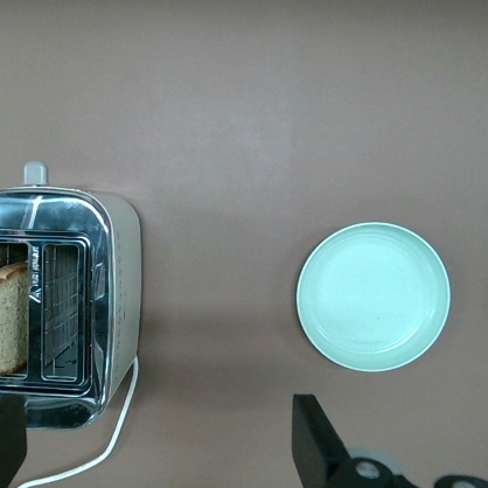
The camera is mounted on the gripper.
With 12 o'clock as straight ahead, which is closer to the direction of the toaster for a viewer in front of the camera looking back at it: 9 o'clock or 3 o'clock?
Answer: 3 o'clock
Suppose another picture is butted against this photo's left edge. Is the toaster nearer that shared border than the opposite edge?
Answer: yes
